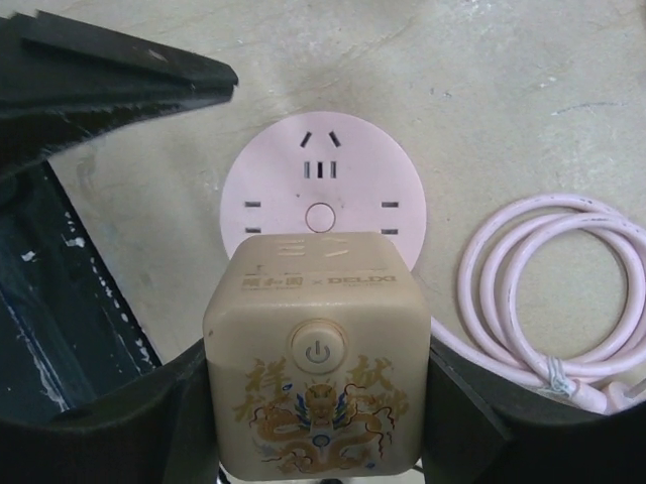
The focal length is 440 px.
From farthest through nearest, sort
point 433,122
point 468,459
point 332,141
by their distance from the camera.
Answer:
point 433,122
point 332,141
point 468,459

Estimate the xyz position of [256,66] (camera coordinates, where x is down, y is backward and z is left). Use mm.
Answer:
(-95, -236, 36)

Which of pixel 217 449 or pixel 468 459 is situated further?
pixel 217 449

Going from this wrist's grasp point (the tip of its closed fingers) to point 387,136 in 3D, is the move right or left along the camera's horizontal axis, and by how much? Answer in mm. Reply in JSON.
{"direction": "right", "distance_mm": 30}

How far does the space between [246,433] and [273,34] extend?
202 millimetres

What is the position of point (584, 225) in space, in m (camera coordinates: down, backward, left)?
(-0.008, -0.212, -0.128)

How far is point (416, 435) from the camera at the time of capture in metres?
0.112

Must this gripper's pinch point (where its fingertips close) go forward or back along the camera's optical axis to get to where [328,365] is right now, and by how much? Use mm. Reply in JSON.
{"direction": "back", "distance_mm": 44}

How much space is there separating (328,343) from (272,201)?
4.80 inches

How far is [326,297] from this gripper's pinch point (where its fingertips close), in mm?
46

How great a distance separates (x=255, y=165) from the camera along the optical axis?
8.37 inches

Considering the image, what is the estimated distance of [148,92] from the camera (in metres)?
0.104

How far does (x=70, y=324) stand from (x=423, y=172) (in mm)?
224

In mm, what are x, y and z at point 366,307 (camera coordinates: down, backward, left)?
(15, -103, -10)

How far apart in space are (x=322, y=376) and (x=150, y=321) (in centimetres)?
18.6

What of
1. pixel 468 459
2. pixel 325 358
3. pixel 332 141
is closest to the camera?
pixel 468 459

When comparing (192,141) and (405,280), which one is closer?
(405,280)

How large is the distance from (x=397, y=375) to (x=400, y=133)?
154mm

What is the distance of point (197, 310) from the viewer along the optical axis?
0.255 metres

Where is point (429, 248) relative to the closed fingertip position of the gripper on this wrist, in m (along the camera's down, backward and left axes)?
(-0.025, -0.086, -0.058)

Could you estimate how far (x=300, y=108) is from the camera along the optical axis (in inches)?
9.27

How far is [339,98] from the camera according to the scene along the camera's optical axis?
0.762 feet

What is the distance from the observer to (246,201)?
0.705 feet

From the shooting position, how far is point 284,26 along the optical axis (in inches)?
9.14

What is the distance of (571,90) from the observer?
0.711ft

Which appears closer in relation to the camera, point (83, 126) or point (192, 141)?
point (83, 126)

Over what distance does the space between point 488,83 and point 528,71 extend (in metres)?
0.020
